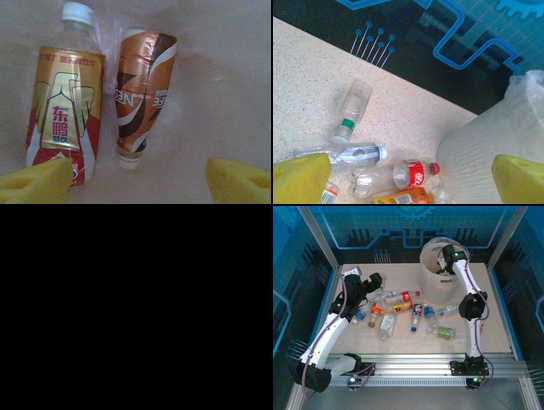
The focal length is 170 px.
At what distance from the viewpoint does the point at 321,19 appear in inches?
18.27

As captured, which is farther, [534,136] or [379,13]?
[379,13]

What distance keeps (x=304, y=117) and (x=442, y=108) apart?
1.512 feet

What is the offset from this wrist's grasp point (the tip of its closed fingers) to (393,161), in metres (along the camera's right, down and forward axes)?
(-0.039, 0.120, 0.332)

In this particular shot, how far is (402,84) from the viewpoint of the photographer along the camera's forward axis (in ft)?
1.958

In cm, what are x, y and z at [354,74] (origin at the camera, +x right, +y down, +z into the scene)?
(-16.8, -8.5, 50.7)

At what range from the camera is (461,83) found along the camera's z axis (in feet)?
2.013

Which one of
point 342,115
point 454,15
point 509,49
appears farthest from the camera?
point 509,49

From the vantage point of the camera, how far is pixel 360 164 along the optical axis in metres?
0.342

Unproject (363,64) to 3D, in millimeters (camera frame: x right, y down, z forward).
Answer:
(-149, -123, 550)

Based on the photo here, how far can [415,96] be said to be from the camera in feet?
1.965

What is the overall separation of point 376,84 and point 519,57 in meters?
0.465

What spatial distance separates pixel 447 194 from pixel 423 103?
0.295 meters

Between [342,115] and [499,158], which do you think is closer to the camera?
[499,158]

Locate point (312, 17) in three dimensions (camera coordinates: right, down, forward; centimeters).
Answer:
(-27.1, -23.9, 46.2)

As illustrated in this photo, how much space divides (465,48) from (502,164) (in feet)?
1.585

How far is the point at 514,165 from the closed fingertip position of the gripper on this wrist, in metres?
0.051

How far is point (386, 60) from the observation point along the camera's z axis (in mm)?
559

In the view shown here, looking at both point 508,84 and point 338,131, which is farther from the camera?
point 508,84

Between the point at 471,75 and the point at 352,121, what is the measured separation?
43.2 cm

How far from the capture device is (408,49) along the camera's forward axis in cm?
52.1

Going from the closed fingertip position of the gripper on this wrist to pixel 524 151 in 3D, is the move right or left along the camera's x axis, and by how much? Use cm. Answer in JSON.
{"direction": "right", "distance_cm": 20.3}

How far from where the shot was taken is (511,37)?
471 mm

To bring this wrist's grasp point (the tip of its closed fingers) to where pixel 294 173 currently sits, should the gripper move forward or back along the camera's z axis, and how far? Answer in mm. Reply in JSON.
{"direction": "back", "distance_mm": 26}

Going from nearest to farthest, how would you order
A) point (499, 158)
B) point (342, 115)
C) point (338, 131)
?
1. point (499, 158)
2. point (338, 131)
3. point (342, 115)

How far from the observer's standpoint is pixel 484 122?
0.390 m

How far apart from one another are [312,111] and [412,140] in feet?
0.908
